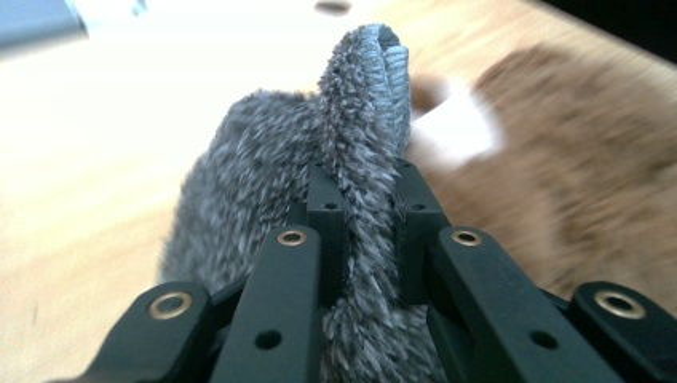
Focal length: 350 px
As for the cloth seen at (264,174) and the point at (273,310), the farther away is the cloth seen at (264,174).
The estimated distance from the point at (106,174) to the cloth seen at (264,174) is 21.0 centimeters.
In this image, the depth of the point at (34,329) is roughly 19.3 centimeters.
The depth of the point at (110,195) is 24.9 centimeters.
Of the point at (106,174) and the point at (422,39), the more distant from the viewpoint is the point at (422,39).
